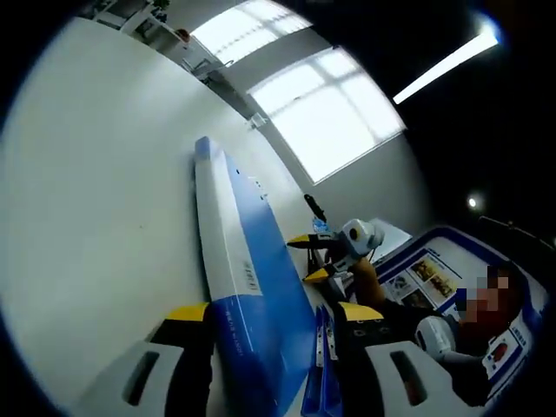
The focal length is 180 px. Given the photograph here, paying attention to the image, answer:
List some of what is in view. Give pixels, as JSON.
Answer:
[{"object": "worktop", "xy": [95, 191]}]

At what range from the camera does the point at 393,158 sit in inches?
84.76

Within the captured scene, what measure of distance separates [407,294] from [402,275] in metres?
0.366

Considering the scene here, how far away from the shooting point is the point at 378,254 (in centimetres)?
121.7

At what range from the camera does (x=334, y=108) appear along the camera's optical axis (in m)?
2.163

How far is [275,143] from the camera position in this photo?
2431 millimetres

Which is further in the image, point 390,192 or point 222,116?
point 390,192

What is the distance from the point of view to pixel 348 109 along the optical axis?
2.121 meters

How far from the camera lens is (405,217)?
7.516 feet

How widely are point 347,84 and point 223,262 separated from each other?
3007 mm

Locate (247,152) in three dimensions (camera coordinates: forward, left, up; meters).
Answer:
(0.569, 0.096, 0.225)

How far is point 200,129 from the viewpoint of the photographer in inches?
12.26

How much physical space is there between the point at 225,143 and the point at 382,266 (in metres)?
2.761

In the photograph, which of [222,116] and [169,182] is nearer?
[169,182]

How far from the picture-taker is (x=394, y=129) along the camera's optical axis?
2043 mm

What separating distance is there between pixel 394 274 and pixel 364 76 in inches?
116.83

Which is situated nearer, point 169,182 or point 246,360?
point 246,360

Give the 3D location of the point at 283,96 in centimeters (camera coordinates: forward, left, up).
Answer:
(225.2, -10.9, 182.6)
